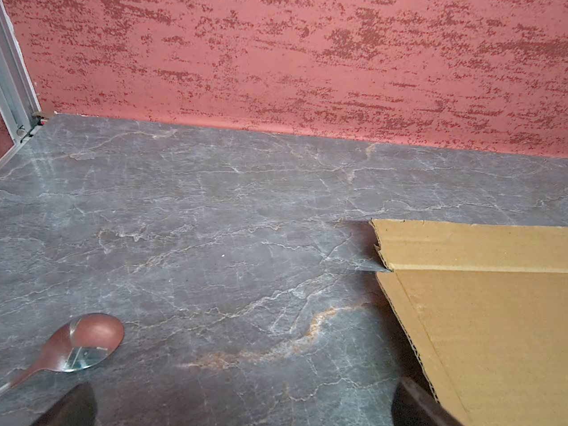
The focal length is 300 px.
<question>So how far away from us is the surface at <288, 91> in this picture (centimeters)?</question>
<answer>I'd estimate 43 centimeters.</answer>
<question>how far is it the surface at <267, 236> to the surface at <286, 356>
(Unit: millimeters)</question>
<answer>approx 106 millimeters</answer>
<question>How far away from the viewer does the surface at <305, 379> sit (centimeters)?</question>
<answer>Close to 19 centimeters.</answer>
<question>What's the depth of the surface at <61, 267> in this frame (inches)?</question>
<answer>I'd say 8 inches.</answer>
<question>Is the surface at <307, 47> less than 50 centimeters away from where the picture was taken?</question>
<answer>Yes.</answer>
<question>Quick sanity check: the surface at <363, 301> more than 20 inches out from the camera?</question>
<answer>No.</answer>
